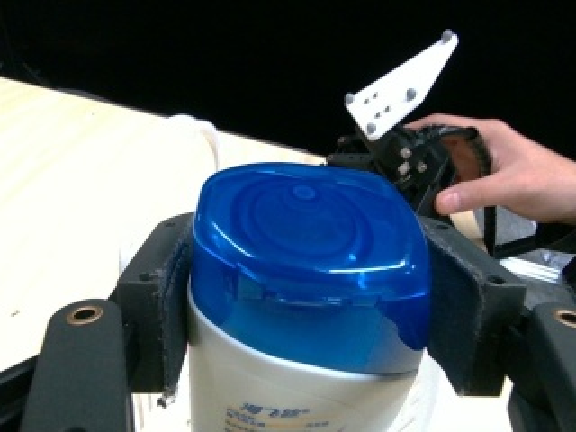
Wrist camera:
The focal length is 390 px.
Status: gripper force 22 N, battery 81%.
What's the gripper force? The gripper force is 22 N.
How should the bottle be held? Upright, gripped gently by its sides.
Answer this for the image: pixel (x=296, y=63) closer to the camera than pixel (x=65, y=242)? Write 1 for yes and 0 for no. 0
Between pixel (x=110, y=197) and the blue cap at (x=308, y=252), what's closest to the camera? the blue cap at (x=308, y=252)
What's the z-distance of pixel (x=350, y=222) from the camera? 8 centimeters
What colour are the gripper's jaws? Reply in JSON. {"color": "black"}
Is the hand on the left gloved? The hand is actually on the right, and it is bare.
